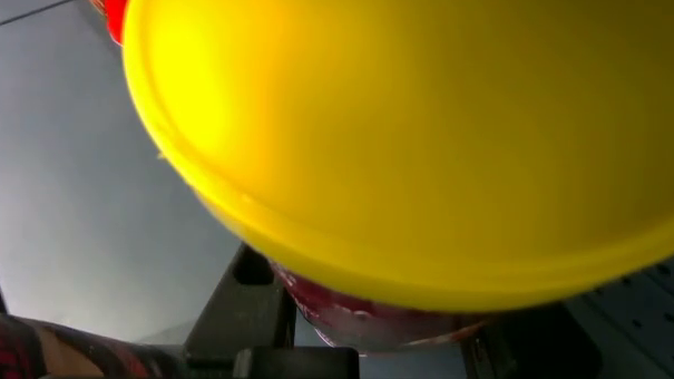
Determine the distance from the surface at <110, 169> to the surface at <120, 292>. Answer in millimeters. 97
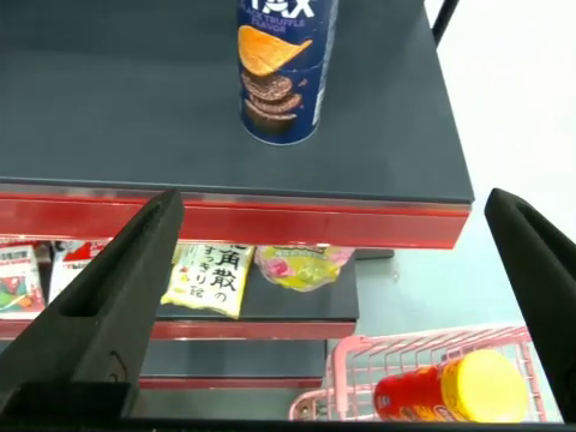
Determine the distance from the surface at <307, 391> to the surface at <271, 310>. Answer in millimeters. 505
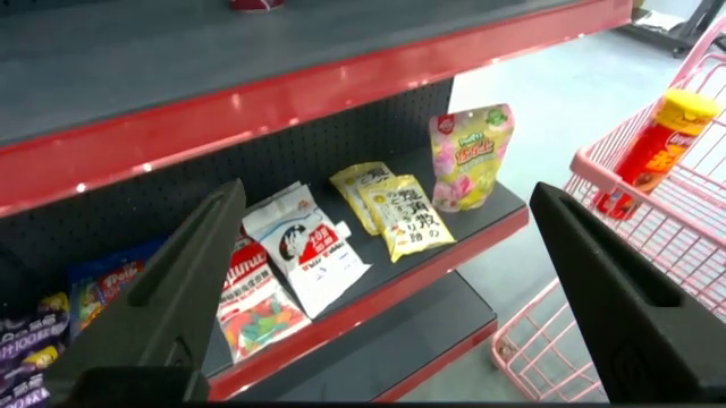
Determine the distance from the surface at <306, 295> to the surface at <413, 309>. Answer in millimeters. 508
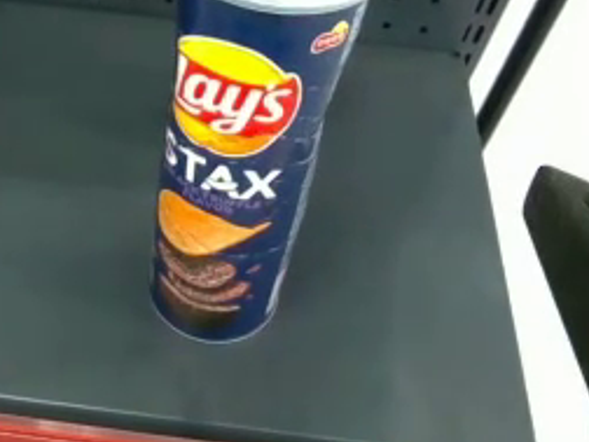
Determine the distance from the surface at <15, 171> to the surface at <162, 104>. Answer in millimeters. 103
